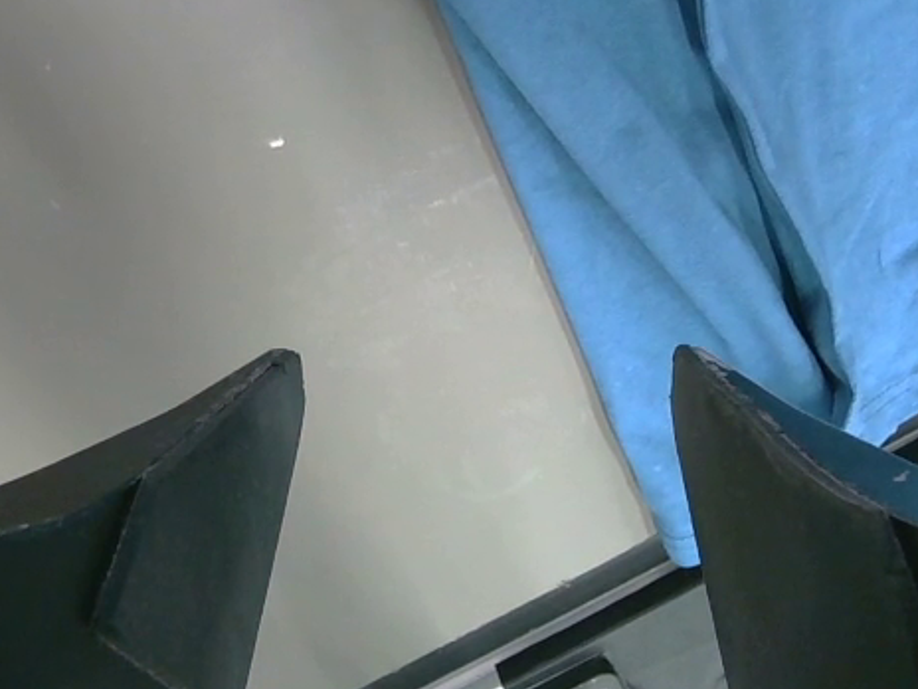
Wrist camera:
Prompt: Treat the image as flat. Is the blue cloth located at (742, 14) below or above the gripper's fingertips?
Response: above

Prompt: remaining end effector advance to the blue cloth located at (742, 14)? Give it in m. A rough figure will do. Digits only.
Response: 0.15

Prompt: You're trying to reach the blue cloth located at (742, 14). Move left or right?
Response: right

